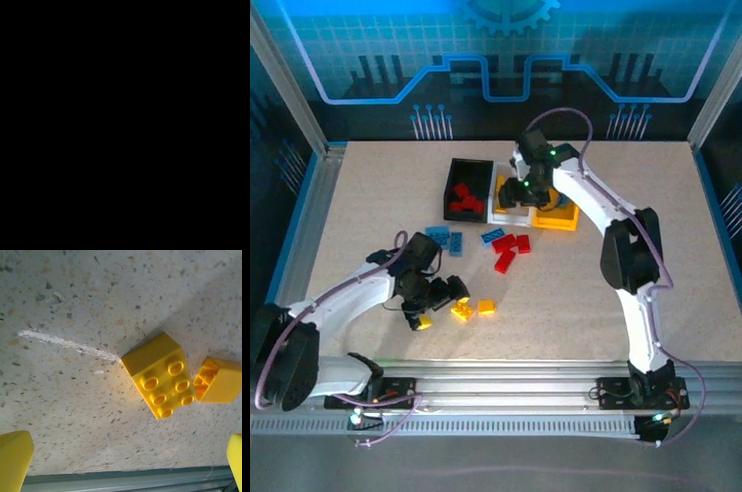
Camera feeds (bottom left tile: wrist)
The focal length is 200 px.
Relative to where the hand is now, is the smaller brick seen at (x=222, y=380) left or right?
right
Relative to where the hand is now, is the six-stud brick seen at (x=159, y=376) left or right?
right
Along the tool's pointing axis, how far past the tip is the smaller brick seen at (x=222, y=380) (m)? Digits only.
0.05
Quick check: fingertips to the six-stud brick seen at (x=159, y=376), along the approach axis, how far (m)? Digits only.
0.03
